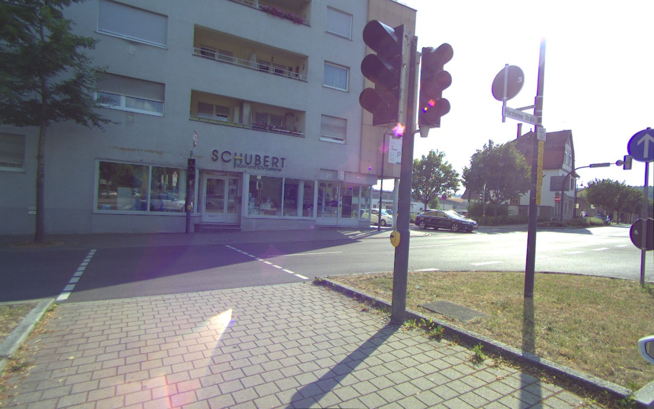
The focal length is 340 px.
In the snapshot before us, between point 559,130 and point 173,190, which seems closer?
point 173,190

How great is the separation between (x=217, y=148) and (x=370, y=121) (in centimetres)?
1265

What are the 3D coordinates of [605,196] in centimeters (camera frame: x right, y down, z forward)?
(4330, -157, 5254)

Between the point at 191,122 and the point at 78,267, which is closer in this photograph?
the point at 78,267

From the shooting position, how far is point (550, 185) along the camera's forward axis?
121ft

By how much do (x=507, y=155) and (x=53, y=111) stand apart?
3692 cm

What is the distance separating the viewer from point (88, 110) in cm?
1130

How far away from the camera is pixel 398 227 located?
424 centimetres

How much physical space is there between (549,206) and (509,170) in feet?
32.6

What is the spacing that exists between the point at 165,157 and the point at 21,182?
16.0 feet

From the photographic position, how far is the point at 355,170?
1912 cm

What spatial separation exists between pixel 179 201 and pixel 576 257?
50.1ft

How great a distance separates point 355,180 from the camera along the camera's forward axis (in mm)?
19300

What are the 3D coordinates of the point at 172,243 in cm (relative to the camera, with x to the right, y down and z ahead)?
(-555, 124, 1185)

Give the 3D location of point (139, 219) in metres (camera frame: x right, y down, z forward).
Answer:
(-7.98, 0.51, 14.09)

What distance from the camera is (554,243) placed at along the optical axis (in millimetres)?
14968

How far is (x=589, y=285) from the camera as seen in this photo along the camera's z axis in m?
6.20

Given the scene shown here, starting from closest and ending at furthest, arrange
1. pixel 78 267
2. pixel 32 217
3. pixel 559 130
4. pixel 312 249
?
pixel 78 267, pixel 312 249, pixel 32 217, pixel 559 130

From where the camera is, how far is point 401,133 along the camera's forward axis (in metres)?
4.30

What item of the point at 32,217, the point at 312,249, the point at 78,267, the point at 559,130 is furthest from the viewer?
the point at 559,130

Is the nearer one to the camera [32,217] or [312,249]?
[312,249]

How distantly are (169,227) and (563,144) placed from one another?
4889 centimetres

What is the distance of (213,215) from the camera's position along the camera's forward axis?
16179 millimetres
